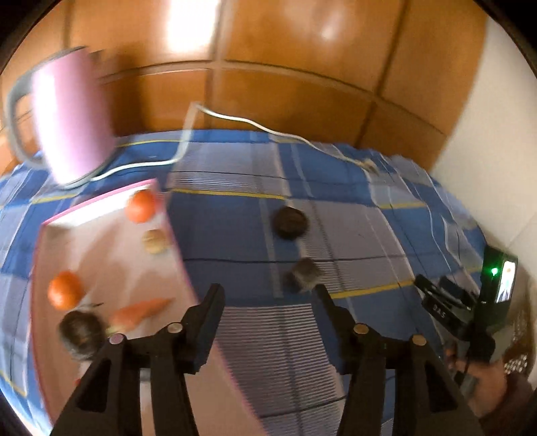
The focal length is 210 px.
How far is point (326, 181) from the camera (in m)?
0.34
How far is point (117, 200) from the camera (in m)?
0.21
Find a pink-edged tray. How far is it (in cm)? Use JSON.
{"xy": [124, 254], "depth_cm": 18.4}
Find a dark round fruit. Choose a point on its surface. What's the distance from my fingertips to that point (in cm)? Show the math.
Where the fingertips would meet: at (266, 287), depth ≈ 13.1 cm
Dark round fruit: at (290, 220), depth ≈ 24.0 cm
Forward = object depth - fingertip depth = 24.0 - 13.1 = 10.9 cm
Right of the fingertips ≈ 2.8 cm
Down from the fingertips ≈ -5.0 cm
Distance = sqrt(forward^2 + right^2 + down^2) = sqrt(10.9^2 + 2.8^2 + (-5.0)^2) = 12.3 cm
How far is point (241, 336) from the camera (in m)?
0.16
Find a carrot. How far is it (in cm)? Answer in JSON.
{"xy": [140, 311], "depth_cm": 14.0}
